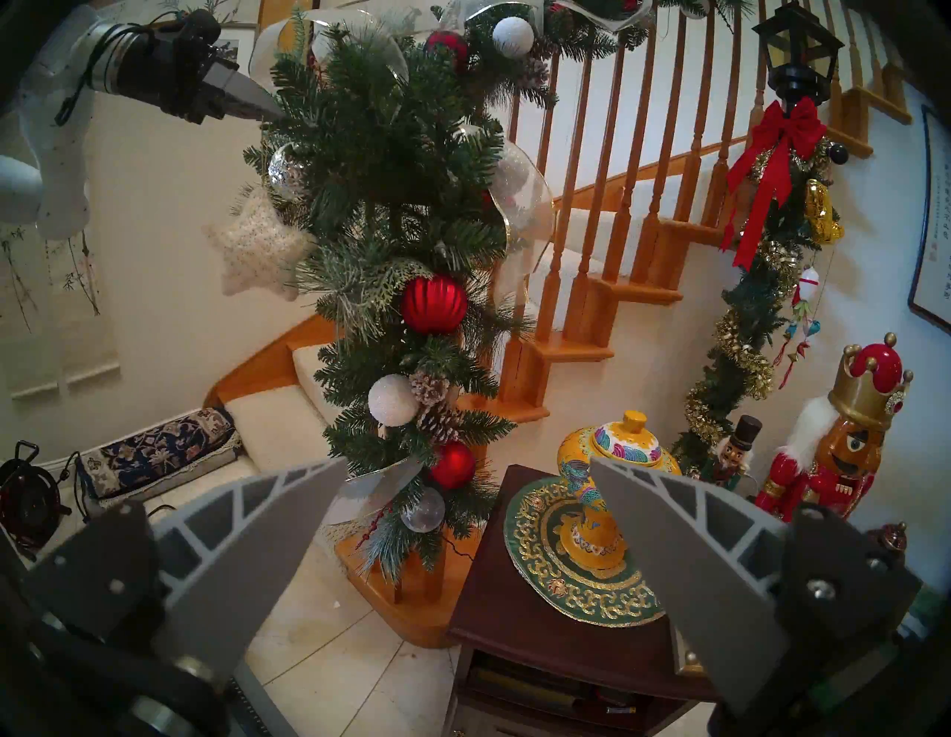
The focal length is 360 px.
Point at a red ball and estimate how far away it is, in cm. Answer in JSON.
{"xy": [434, 303], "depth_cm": 39.4}
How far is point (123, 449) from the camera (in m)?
1.236
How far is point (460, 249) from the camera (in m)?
0.388
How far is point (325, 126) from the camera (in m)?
0.359
